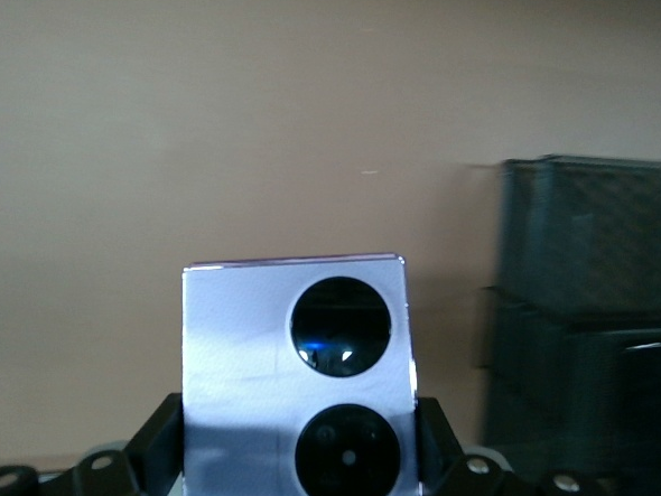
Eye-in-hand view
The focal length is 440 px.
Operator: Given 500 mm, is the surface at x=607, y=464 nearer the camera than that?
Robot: Yep
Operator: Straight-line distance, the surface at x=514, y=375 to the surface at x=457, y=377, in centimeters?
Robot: 7.2 cm
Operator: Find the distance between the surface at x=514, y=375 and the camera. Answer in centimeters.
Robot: 41.1 cm
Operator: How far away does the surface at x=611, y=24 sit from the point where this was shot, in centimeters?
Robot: 44.8 cm
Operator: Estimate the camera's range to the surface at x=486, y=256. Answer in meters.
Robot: 0.458 m
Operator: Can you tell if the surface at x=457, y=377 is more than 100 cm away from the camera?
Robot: Nope
